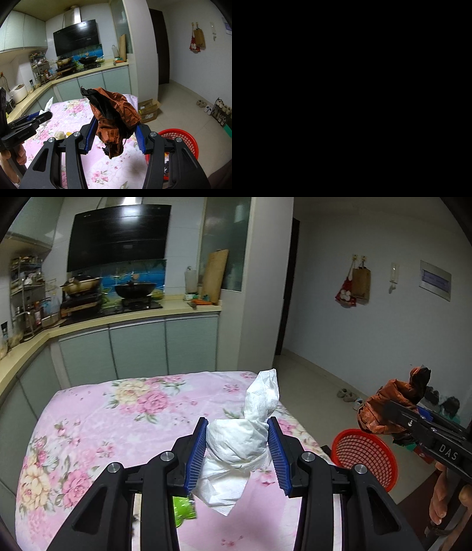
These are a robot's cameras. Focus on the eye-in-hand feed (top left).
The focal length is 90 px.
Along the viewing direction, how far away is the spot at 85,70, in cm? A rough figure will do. about 116 cm
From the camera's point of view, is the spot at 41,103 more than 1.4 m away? no
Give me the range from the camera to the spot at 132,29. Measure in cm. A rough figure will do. about 76 cm
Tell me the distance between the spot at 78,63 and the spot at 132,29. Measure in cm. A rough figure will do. about 120 cm
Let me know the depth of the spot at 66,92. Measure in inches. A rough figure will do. about 47 in
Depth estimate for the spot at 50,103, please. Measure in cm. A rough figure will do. about 16 cm
